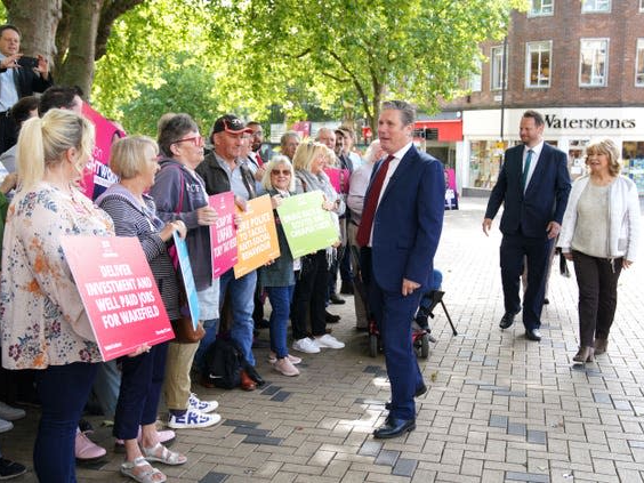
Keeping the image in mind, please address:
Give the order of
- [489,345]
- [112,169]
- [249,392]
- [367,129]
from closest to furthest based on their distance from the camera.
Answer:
[112,169]
[249,392]
[489,345]
[367,129]

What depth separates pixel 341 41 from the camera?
1937 centimetres

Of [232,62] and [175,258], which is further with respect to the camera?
[232,62]

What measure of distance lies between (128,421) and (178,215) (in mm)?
1388

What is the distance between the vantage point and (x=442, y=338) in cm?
796

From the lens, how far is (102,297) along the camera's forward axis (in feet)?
10.6

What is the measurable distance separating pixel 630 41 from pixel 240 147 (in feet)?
119

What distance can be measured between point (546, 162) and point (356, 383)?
341 cm

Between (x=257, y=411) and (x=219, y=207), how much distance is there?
5.26 feet

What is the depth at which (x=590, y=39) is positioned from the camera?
122ft

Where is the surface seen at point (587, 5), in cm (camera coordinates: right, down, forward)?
(1363, -1214, 3686)

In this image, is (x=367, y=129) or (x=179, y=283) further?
(x=367, y=129)

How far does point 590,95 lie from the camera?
37.7 metres

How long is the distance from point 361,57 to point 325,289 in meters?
19.5

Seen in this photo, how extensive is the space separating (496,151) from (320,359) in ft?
116

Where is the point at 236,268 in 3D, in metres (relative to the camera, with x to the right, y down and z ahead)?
(-0.68, 0.22, 5.68)

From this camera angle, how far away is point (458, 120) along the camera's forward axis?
4378 centimetres

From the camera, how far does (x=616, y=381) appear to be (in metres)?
6.33

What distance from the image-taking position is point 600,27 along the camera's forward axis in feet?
121

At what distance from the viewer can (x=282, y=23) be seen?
59.6 ft

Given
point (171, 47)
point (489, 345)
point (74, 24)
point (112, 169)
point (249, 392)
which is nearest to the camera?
point (112, 169)

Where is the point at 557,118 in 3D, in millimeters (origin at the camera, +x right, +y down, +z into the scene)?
(12573, -6578, 38240)

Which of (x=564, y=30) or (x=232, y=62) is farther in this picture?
(x=564, y=30)
